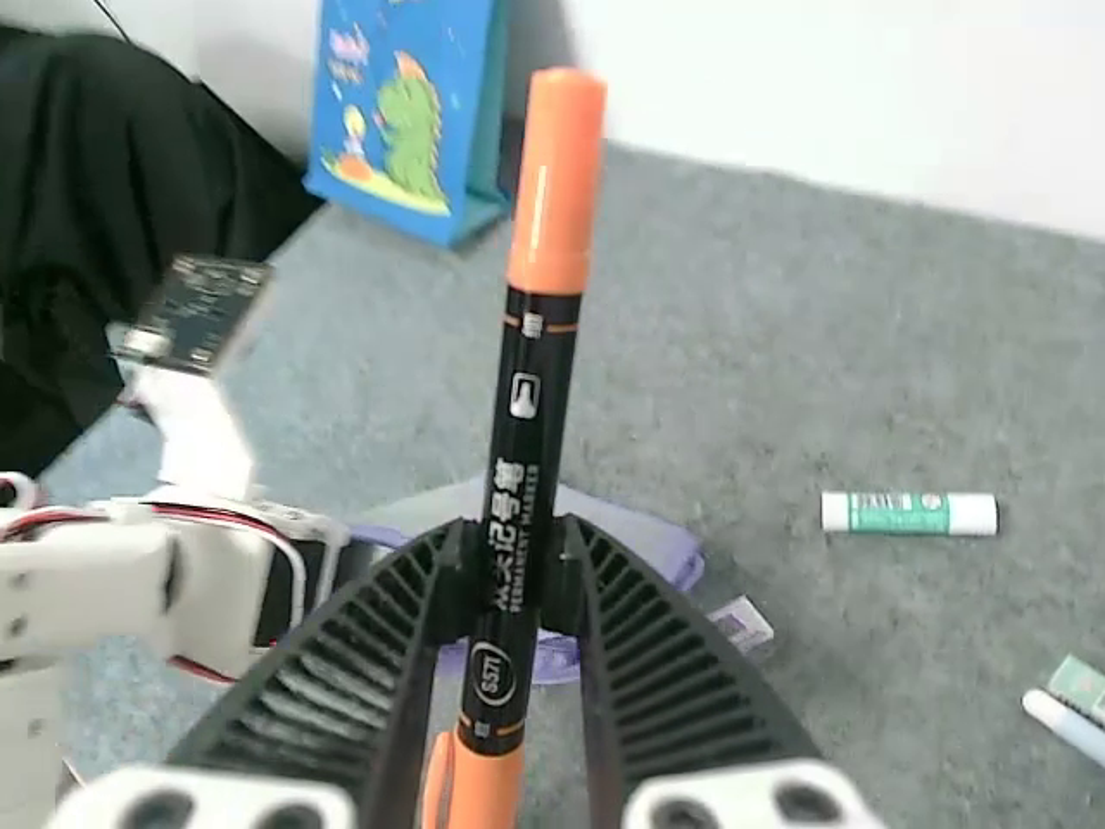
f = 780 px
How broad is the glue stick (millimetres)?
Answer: 23 millimetres
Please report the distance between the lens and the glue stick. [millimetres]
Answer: 412 millimetres
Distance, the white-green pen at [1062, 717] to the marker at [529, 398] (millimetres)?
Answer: 335 millimetres
